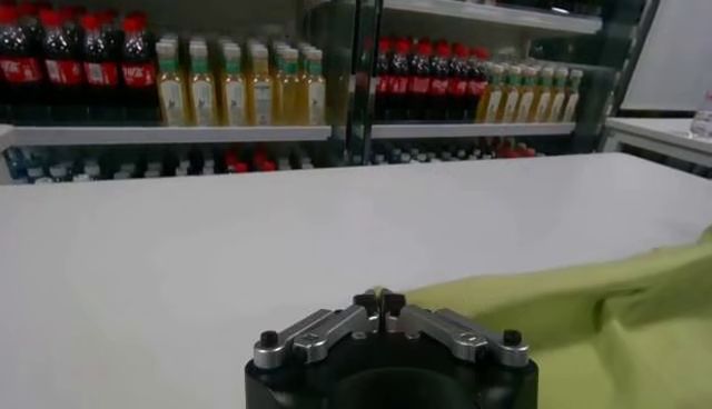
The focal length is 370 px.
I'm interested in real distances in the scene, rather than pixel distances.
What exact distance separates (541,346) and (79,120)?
39.55 inches

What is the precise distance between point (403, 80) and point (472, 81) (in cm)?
24.9

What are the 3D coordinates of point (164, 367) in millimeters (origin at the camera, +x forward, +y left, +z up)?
(225, 119, -97)

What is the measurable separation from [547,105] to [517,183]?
93.6 centimetres

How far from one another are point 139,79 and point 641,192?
1.04 metres

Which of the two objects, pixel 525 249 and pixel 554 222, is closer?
pixel 525 249

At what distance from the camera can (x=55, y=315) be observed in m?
0.25

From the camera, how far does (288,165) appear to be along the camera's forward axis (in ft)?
3.85

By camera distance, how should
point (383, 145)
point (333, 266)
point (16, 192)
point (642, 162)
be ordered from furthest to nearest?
point (383, 145) → point (642, 162) → point (16, 192) → point (333, 266)

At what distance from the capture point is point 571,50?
1.40m

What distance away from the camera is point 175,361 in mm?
229

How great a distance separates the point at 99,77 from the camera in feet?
2.66

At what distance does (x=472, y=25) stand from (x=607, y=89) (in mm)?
545

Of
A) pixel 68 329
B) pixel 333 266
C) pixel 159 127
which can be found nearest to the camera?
pixel 68 329

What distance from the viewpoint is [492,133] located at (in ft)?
4.15

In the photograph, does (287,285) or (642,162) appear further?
(642,162)

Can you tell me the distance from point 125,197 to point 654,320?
0.52 metres

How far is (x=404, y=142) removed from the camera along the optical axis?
54.52 inches

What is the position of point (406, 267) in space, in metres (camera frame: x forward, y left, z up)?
(0.346, -0.047, -0.054)

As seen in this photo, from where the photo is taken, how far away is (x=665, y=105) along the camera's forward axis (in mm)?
2606

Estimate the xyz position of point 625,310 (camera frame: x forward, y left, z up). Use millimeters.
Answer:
(280, -208, -77)

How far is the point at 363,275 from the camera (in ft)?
1.08

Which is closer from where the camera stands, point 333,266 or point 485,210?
point 333,266
